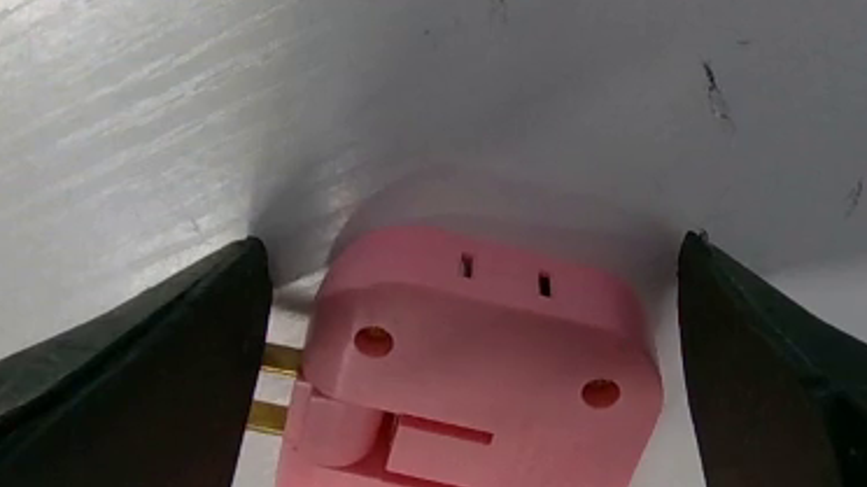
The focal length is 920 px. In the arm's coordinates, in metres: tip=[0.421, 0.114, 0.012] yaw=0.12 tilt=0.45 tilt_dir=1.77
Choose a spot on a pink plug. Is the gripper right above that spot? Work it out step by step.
Pink plug: pixel (478, 394)
Spot straight below the gripper: (467, 265)
Gap right in the image ≈ 0.002 m
Gap up in the image ≈ -0.013 m
Image right, in the arm's axes = (cos(yaw), sin(yaw)) = (cos(0.12), sin(0.12)) = (0.993, 0.120)
Image up, in the arm's axes = (-sin(yaw), cos(yaw)) = (-0.120, 0.993)
Move = gap right × image right + gap up × image up = 0.002 × (0.993, 0.120) + (-0.013) × (-0.120, 0.993) = (0.004, -0.013) m
Goal = tip + move = (0.421, 0.114) + (0.004, -0.013) = (0.425, 0.101) m
Distance to move = √(0.004² + (-0.013)²) = 0.014 m
Lined up (within 0.02 m)? 0.014 < 0.02, so yes
